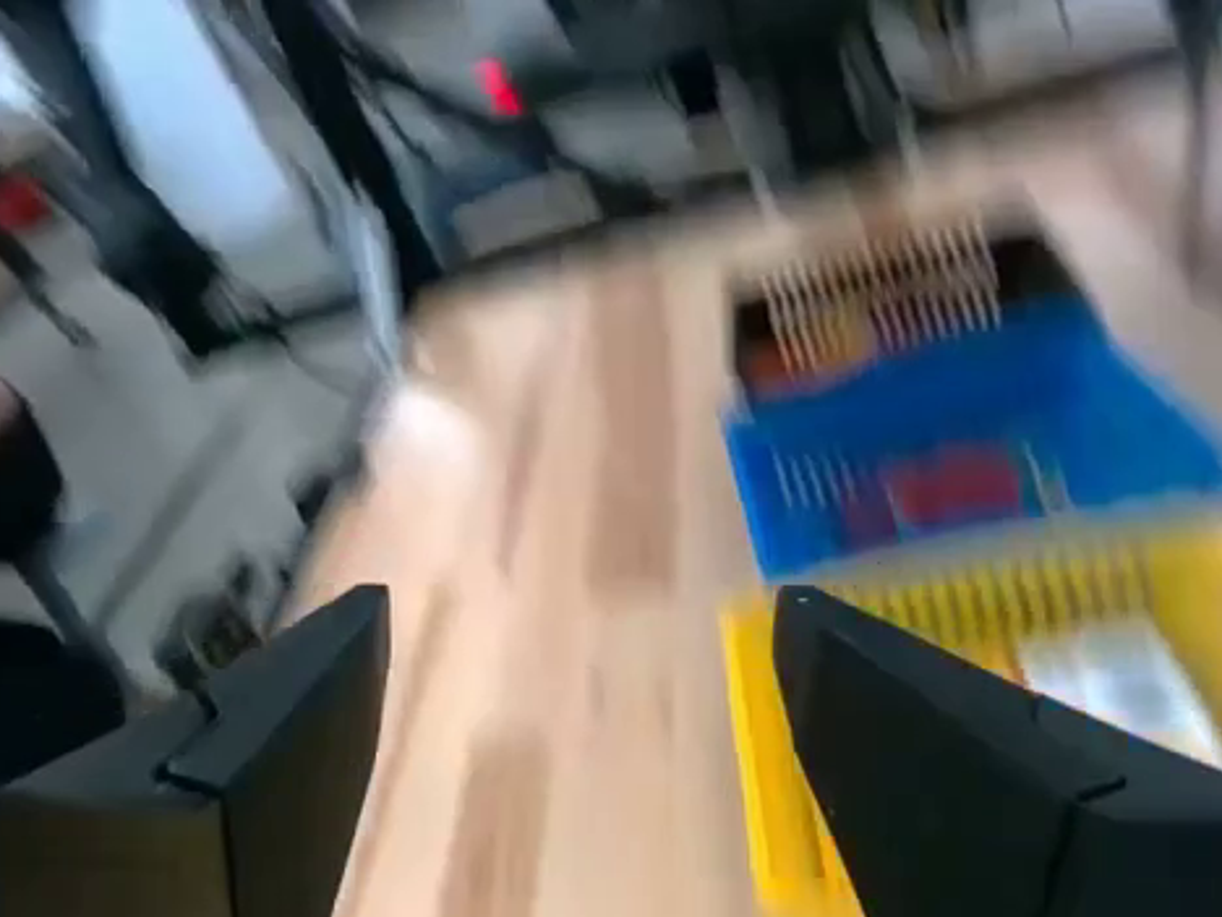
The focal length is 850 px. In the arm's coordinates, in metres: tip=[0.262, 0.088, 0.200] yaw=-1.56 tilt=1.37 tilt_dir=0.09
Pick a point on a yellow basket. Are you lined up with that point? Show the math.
Yellow basket: pixel (1184, 576)
Going straight down, the gripper lands: below the picture
Offset right in the picture ≈ 0.152 m
Offset up in the picture ≈ 0.120 m
Picture right, in the arm's axes = (cos(yaw), sin(yaw)) = (cos(-1.56), sin(-1.56)) = (0.011, -1.000)
Picture up, in the arm's axes = (-sin(yaw), cos(yaw)) = (1.000, 0.011)
Move = offset right * picture right + offset up * picture up = 0.152 * (0.011, -1.000) + 0.120 * (1.000, 0.011) = (0.122, -0.151) m
Target = tip + move = (0.262, 0.088) + (0.122, -0.151) = (0.384, -0.063) m
Distance to move = sqrt(0.122^2 + (-0.151)^2) = 0.194 m
Lined up (within 0.02 m)? 0.194 >= 0.02, so no
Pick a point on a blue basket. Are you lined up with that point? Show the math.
Blue basket: pixel (1009, 427)
Going straight down, the gripper lands: below the picture
Offset right in the picture ≈ 0.157 m
Offset up in the picture ≈ 0.242 m
Picture right, in the arm's axes = (cos(yaw), sin(yaw)) = (cos(-1.56), sin(-1.56)) = (0.011, -1.000)
Picture up, in the arm's axes = (-sin(yaw), cos(yaw)) = (1.000, 0.011)
Move = offset right * picture right + offset up * picture up = 0.157 * (0.011, -1.000) + 0.242 * (1.000, 0.011) = (0.244, -0.154) m
Target = tip + move = (0.262, 0.088) + (0.244, -0.154) = (0.506, -0.066) m
Distance to move = sqrt(0.244^2 + (-0.154)^2) = 0.289 m
Lined up (within 0.02 m)? 0.289 >= 0.02, so no
